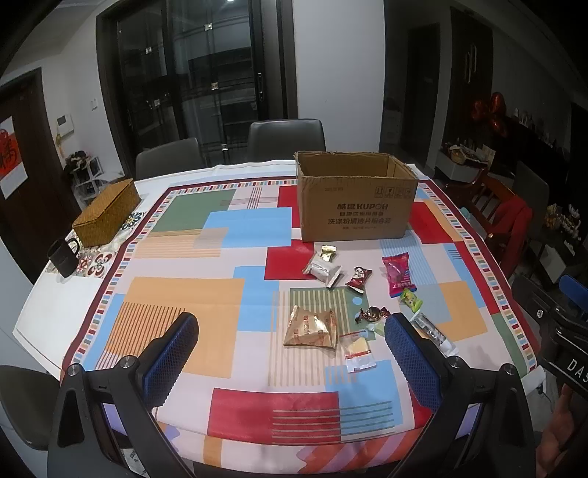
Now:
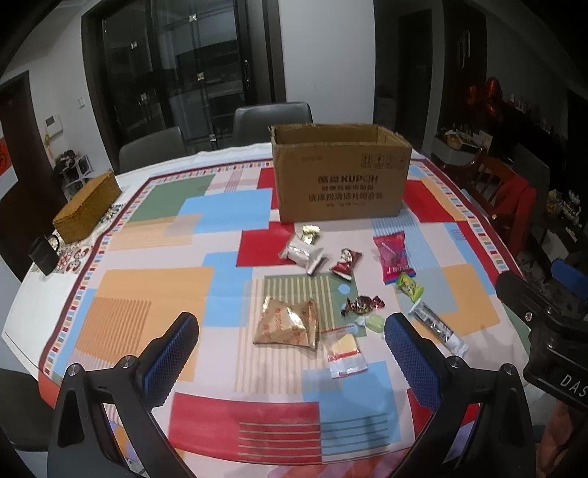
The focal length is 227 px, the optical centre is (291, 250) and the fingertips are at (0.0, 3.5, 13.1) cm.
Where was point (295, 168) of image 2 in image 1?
[318, 196]
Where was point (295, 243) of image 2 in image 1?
[316, 261]
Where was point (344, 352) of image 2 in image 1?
[358, 351]
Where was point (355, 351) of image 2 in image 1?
[367, 351]
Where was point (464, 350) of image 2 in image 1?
[455, 353]
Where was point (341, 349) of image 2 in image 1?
[355, 349]
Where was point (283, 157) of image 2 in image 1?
[308, 187]
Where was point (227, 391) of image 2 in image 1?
[261, 385]
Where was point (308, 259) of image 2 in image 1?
[327, 275]
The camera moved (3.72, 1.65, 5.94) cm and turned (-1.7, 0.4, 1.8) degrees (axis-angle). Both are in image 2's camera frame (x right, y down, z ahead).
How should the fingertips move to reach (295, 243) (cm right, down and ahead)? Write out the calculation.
Same point in image 1: (316, 261)
Lens distortion: small
With the camera's turn undone = (316, 261) rotated by (1.7, -0.4, -1.8) degrees = (315, 253)
Disparity in x = 315 - 295 = 20 px
Pixels from centre = 315 - 291 = 24 px
Depth = (focal length * move right - pixels from centre * move ahead) / disparity = (227 * 3.72 - 24 * 5.94) / 20 = (844.44 - 142.56) / 20 = 701.88 / 20 = 35.1 cm
Right of the camera ~ 0.6 cm
Down from the camera ~ -0.9 cm
From the fingertips = (right, down, depth) - fingertips = (0.6, -0.9, 35.1) - (0.0, 3.5, 13.1) = (0.6, -4.4, 22.0) cm
If I closed now, would that point be between the fingertips? no
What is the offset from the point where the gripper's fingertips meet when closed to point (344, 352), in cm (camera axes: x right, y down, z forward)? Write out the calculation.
Same point in image 1: (358, 351)
Lens distortion: too large to triangulate
Estimated depth ~ 24.2 cm
Right of the camera ~ 6.2 cm
Down from the camera ~ 12.0 cm
From the fingertips = (right, down, depth) - fingertips = (6.2, 12.0, 24.2) - (0.0, 3.5, 13.1) = (6.2, 8.5, 11.1) cm
If I closed now, would that point be between the fingertips? no
